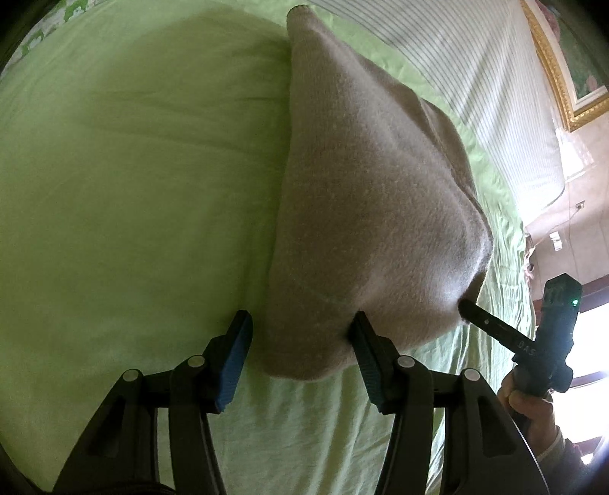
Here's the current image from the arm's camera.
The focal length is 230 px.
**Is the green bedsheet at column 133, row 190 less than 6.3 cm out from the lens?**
No

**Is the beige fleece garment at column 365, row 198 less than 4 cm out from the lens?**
No

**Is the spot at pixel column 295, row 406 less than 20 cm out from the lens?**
Yes

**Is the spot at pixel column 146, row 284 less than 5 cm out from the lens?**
No

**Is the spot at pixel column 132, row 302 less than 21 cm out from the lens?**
Yes

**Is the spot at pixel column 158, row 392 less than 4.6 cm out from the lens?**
No

